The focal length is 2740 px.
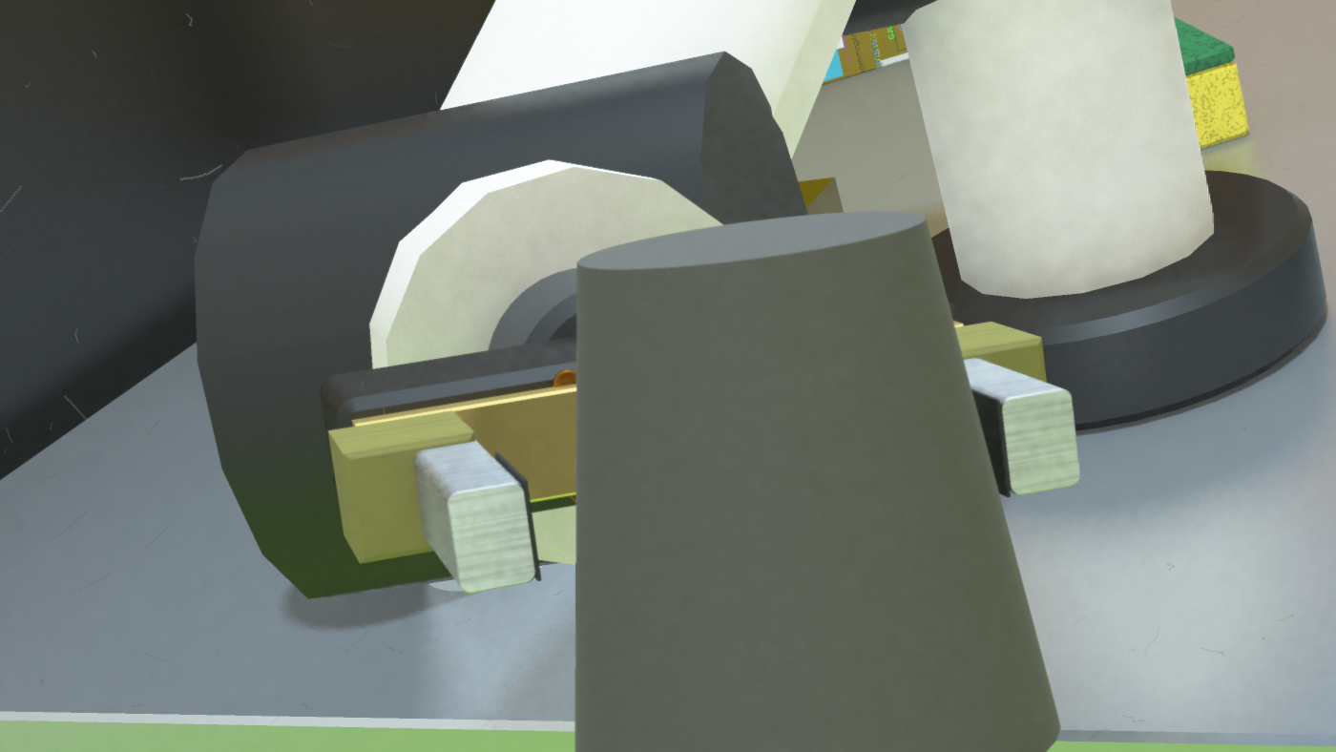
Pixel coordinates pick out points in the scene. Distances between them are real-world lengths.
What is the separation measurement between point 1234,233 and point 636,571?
51.5cm

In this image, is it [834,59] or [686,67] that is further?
[834,59]

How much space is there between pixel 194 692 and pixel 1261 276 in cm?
34.9

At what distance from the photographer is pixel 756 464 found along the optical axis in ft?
1.249

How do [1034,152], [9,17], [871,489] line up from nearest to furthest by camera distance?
[871,489] → [1034,152] → [9,17]

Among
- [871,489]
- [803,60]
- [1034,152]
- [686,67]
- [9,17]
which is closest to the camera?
[871,489]

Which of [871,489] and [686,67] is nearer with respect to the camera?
[871,489]

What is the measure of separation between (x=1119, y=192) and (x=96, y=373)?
1.634ft

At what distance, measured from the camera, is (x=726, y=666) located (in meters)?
0.383

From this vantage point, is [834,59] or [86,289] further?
[834,59]

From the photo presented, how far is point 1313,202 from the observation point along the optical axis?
0.975 meters

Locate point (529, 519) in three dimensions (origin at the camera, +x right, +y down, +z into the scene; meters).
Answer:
(-0.021, 0.022, 0.411)

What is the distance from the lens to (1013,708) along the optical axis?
394 millimetres

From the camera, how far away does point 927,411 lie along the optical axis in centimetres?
38.9

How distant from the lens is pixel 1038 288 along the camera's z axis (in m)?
0.856

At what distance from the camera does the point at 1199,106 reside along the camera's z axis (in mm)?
1056

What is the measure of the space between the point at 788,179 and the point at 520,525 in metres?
0.259

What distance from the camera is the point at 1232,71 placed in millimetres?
1054

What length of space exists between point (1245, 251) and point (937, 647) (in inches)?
19.27

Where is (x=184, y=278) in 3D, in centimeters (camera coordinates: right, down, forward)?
(-21.3, -4.3, 120.9)

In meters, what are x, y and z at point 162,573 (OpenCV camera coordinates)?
(-0.172, 0.067, 0.931)

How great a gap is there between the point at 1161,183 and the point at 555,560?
0.341 metres

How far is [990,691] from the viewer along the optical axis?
1.282 ft
